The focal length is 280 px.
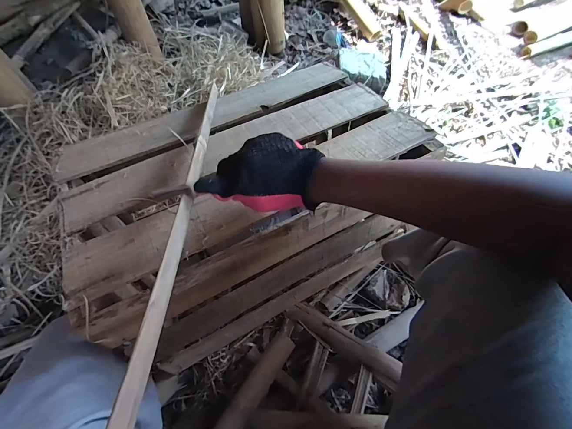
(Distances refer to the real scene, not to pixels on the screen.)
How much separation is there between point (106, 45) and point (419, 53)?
4.239 feet

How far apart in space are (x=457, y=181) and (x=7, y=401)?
1.632 feet

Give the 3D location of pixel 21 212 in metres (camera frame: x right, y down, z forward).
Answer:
(-0.735, -0.004, 0.801)

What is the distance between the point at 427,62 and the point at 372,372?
135.5 cm

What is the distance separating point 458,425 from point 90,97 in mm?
1128

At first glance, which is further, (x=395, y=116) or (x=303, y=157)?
(x=395, y=116)

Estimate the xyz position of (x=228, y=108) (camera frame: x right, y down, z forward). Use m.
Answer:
(-0.113, -0.210, 0.568)

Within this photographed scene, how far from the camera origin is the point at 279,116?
1.775 ft

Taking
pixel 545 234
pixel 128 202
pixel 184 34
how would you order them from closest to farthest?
pixel 545 234, pixel 128 202, pixel 184 34

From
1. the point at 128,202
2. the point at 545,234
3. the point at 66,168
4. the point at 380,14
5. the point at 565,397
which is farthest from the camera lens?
the point at 380,14

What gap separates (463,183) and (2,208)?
110.6cm

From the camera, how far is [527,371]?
0.909ft

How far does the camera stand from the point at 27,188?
0.824 meters

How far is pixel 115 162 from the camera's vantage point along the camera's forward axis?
0.491 m

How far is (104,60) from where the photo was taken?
35.07 inches

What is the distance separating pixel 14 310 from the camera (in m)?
0.727

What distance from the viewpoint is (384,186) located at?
0.316m

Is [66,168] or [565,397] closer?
[565,397]

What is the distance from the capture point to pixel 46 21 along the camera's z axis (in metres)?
1.132

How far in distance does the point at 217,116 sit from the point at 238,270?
304mm

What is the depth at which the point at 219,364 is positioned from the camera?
0.640 metres

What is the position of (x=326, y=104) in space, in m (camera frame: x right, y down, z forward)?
(0.080, -0.216, 0.558)
